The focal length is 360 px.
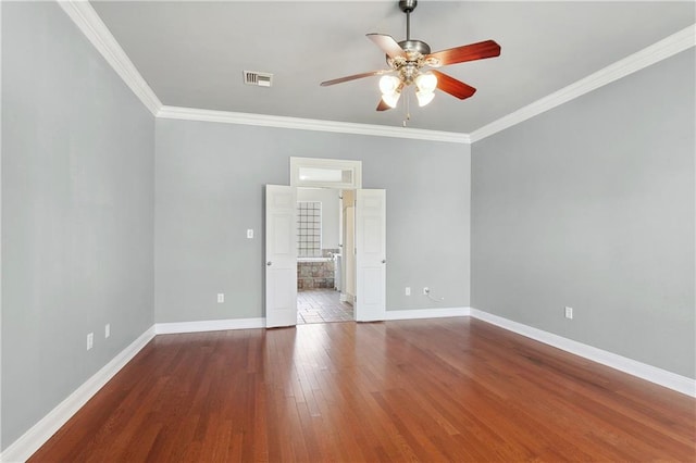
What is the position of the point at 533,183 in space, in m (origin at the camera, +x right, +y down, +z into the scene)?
(2.33, -0.61, 4.48)

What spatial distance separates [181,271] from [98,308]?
1.75m

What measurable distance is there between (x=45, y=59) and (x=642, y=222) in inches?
187

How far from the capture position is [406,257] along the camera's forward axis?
18.1 feet

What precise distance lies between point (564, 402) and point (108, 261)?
155 inches

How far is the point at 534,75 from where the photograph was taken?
3.60 m

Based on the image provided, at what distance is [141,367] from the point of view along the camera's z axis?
339 cm

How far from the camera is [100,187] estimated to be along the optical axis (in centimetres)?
296

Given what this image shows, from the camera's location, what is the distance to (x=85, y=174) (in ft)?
8.82

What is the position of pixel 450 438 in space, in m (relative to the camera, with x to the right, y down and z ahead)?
(0.64, 1.30, 2.23)

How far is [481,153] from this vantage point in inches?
218

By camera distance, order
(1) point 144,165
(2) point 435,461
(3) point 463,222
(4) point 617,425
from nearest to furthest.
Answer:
1. (2) point 435,461
2. (4) point 617,425
3. (1) point 144,165
4. (3) point 463,222

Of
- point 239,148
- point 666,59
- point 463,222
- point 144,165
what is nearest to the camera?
point 666,59

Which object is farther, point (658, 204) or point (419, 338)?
point (419, 338)

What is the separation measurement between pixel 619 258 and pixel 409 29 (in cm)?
288

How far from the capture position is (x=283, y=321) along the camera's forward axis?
4.88 meters

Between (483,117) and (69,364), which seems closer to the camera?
(69,364)

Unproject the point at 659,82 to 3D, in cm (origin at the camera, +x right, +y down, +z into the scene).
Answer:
(271, -130, 310)

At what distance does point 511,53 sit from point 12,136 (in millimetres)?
3644

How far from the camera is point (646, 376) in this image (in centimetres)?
316

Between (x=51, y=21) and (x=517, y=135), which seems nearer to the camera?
(x=51, y=21)

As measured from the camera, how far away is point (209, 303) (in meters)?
4.75

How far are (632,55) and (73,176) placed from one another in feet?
15.4
